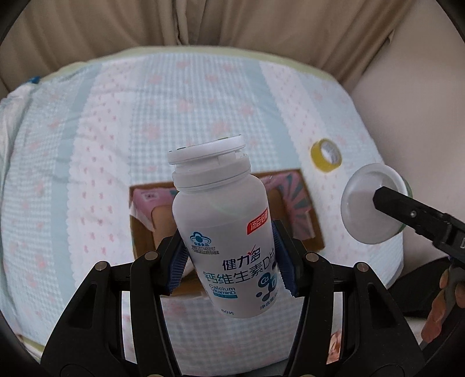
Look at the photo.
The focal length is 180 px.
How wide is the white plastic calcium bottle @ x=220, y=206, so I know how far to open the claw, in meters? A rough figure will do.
0.04 meters
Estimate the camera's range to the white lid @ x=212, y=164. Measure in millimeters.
72 millimeters
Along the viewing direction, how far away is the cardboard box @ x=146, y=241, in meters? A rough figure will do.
0.27 meters
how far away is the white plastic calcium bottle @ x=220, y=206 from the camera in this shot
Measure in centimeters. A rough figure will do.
7 centimeters
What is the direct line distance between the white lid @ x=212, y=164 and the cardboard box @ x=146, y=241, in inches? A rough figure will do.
10 inches
